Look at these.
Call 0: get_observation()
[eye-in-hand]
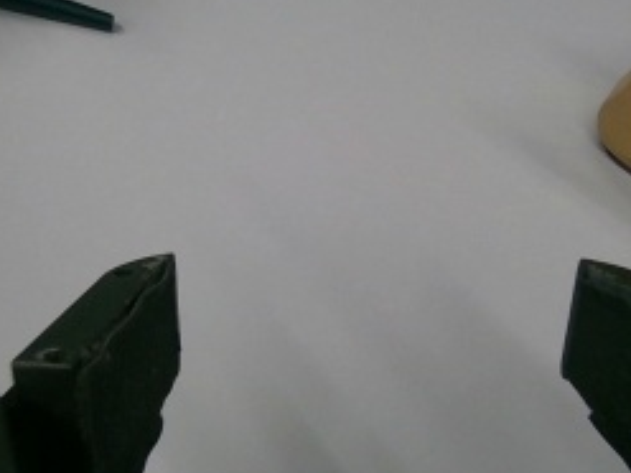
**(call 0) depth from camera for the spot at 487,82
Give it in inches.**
10.9 inches

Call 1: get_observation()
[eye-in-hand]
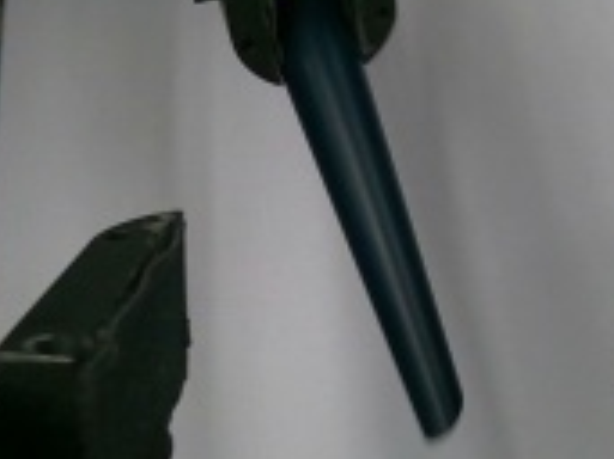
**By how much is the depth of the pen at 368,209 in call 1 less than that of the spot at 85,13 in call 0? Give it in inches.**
6.7 inches

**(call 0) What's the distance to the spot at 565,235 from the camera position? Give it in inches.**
8.3 inches

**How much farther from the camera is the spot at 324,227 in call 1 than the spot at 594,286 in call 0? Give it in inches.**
6.3 inches

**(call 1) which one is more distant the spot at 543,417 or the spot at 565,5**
The spot at 565,5

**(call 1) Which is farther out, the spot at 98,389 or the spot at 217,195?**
The spot at 217,195

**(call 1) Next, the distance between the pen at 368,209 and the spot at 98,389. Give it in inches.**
3.2 inches

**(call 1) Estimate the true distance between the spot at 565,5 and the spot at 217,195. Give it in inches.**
5.9 inches

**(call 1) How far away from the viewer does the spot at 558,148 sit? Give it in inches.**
10.4 inches

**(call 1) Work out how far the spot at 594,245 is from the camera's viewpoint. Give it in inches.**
9.9 inches

